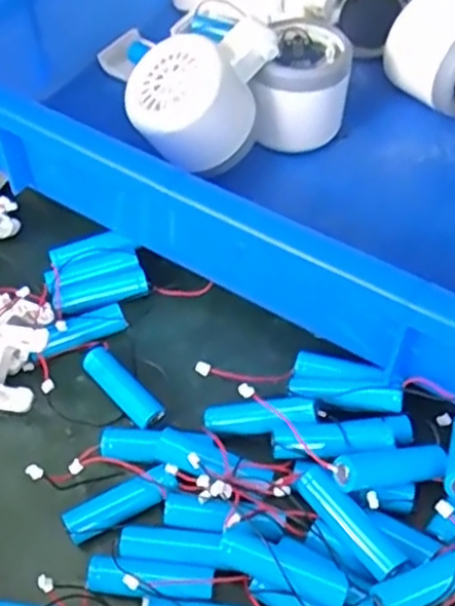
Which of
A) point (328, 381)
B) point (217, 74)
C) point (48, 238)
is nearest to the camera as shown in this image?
point (328, 381)

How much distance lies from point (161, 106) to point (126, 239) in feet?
0.238

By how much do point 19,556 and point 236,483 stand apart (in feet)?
0.312

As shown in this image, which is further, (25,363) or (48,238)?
(48,238)

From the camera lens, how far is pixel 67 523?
11.46 inches

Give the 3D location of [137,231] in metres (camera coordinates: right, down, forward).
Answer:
(-0.050, -0.039, 0.395)

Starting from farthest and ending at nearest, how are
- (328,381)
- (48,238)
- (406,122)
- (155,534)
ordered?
1. (406,122)
2. (48,238)
3. (328,381)
4. (155,534)

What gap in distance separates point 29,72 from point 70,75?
0.037 m

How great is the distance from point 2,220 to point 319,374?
0.653ft

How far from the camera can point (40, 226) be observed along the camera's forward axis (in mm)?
408

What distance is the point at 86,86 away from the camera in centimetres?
46.9

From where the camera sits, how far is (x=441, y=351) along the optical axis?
0.316 metres

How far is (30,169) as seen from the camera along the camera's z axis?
0.386 m

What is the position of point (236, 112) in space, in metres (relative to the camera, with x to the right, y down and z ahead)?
(0.004, -0.098, 0.378)

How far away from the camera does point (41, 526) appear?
294 millimetres

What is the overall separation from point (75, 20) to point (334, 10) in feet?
0.540

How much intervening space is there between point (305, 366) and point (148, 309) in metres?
0.090

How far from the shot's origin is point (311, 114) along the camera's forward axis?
16.35 inches

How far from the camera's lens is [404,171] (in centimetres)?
42.0

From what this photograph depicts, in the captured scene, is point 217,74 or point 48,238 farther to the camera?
point 48,238

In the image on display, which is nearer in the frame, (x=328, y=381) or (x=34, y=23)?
(x=328, y=381)

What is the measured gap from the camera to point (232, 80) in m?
0.379

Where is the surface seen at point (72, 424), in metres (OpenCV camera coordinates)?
(-0.073, 0.058, 0.334)
